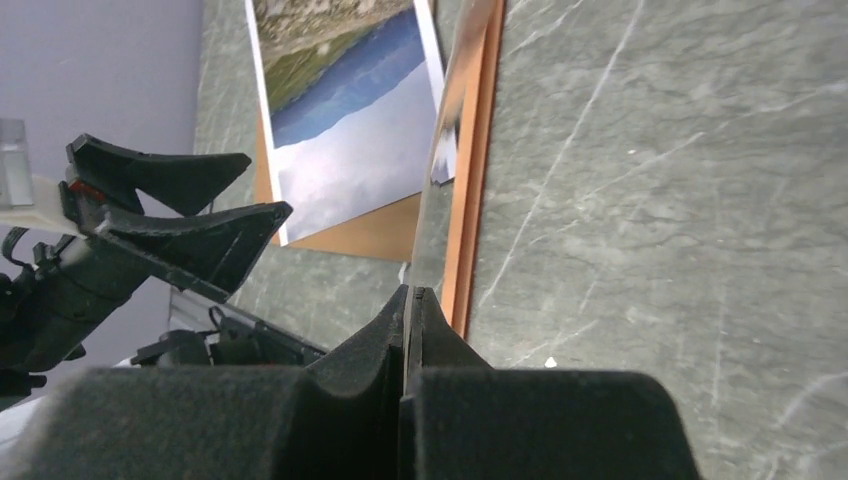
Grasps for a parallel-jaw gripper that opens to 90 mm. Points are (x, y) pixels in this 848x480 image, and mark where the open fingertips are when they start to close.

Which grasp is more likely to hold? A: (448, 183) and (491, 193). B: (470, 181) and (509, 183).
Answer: A

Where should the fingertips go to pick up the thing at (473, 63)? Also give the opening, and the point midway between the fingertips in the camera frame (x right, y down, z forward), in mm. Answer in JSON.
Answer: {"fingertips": [[452, 170], [488, 172]], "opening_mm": 39, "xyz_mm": [36, -62, 405]}

